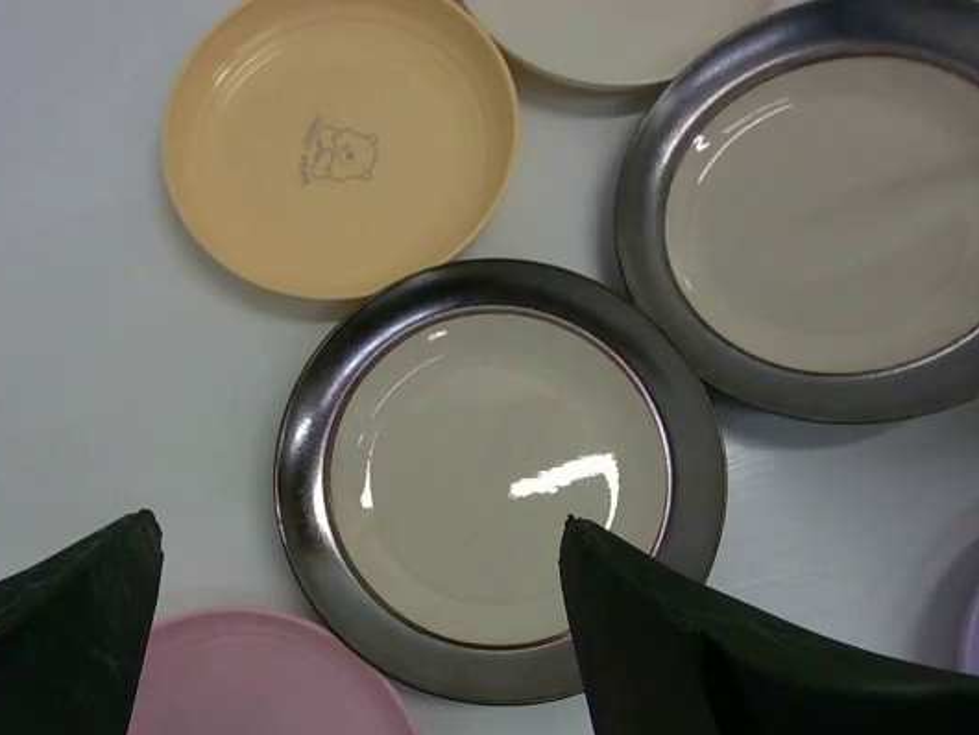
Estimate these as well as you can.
If the pale orange plate at <342, 130> were shoved to the right across the picture, would it head toward the middle or the edge?
the middle
Is a right pan the correct fix for the pale orange plate at <342, 130> being off-centre?
no
